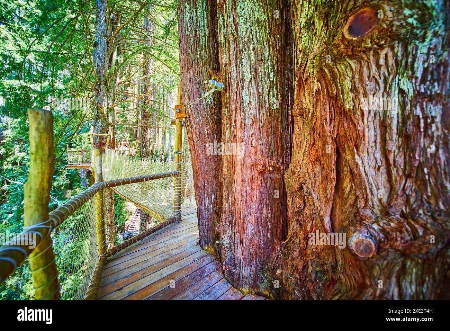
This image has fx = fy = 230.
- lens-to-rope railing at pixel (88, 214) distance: 184 centimetres
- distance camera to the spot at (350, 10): 119 centimetres
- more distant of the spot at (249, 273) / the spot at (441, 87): the spot at (249, 273)
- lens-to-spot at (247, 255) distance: 174 centimetres
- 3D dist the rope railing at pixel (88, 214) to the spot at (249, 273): 134 centimetres
